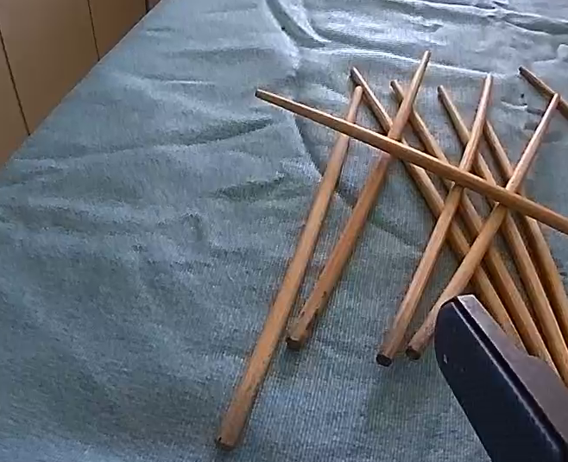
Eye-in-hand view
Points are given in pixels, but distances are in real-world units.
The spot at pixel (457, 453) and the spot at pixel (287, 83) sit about 25 centimetres from each other.
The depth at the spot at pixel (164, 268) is 23 centimetres.
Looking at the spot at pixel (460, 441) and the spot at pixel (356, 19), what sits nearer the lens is the spot at pixel (460, 441).
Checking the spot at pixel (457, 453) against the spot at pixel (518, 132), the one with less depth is the spot at pixel (457, 453).
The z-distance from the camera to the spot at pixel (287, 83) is 34 centimetres.
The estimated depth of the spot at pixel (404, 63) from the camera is 37 centimetres.
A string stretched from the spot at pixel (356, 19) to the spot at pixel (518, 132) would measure 18 centimetres.
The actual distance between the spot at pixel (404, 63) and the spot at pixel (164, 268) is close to 24 centimetres.
